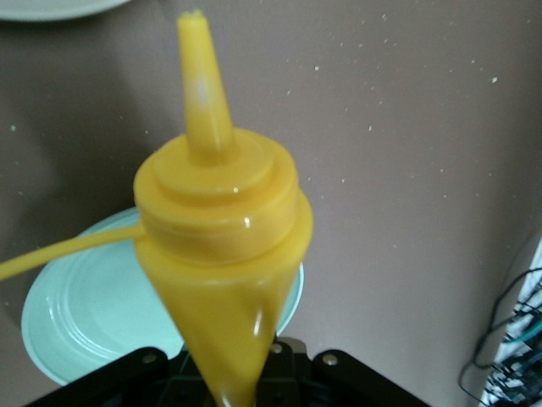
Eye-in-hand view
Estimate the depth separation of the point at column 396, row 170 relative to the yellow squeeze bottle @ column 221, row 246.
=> about 155 millimetres
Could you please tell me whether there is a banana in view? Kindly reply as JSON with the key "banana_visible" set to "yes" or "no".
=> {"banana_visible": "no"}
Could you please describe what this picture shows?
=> A yellow squeeze bottle with a pointed nozzle is seen close up above a black gripper, with a pale mint-green dish behind it on a speckled greyish-brown surface and some cables at the right edge.
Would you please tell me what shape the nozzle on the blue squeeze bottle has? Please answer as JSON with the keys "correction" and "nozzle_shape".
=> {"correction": "The squeeze bottle is yellow, not blue.", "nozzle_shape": "a tapered cone"}
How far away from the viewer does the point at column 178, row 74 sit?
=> about 189 millimetres
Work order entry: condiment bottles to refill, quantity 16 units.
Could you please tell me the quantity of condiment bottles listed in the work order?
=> The work order lists 16 units.
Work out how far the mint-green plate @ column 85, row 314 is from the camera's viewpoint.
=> about 240 millimetres
